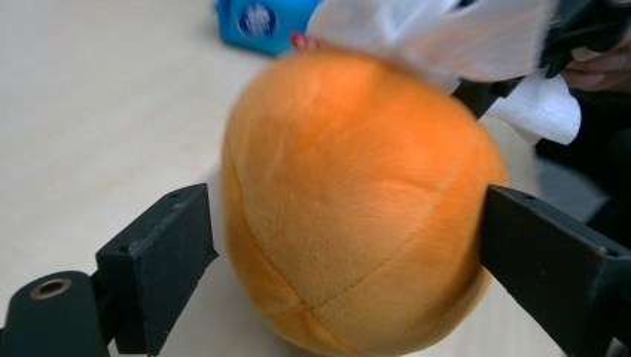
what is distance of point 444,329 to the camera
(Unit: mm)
about 96 mm
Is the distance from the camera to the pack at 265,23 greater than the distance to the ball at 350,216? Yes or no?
yes
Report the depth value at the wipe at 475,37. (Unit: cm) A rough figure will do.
about 10 cm
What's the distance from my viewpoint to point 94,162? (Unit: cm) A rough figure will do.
about 18 cm
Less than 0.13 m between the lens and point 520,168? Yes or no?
no
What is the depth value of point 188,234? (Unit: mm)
about 83 mm
